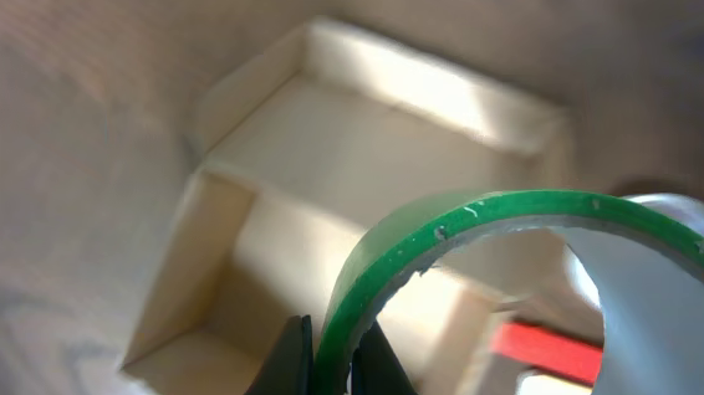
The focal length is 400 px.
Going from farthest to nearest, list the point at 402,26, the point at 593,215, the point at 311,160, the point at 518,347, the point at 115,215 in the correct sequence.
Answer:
the point at 115,215 > the point at 402,26 > the point at 518,347 > the point at 311,160 > the point at 593,215

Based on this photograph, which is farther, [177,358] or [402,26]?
[402,26]

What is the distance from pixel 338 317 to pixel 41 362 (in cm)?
42.0

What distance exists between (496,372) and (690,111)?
9.41 inches

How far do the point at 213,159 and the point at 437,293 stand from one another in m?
0.194

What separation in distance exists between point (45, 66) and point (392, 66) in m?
0.329

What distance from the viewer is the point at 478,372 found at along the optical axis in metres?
0.310

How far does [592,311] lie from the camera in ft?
0.991

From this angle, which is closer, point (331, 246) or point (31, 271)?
point (331, 246)

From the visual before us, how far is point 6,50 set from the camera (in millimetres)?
375

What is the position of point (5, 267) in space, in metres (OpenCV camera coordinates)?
(-0.326, 0.066, 0.366)

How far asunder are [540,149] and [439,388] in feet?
0.653

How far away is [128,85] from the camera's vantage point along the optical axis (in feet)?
1.170

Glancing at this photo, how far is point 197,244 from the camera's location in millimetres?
275

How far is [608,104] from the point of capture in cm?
30.6

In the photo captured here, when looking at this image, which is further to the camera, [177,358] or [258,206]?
[258,206]

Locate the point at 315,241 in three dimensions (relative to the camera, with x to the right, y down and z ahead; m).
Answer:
(-0.030, 0.036, 0.329)

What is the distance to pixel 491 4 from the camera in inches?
12.58

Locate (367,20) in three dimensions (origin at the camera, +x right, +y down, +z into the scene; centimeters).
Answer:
(1.3, -14.6, 33.2)

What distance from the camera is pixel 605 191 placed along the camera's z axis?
11.97 inches

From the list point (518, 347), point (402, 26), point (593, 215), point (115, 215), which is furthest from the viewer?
point (115, 215)

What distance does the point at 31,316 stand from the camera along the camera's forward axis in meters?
0.360

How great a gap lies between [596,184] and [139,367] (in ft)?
1.123
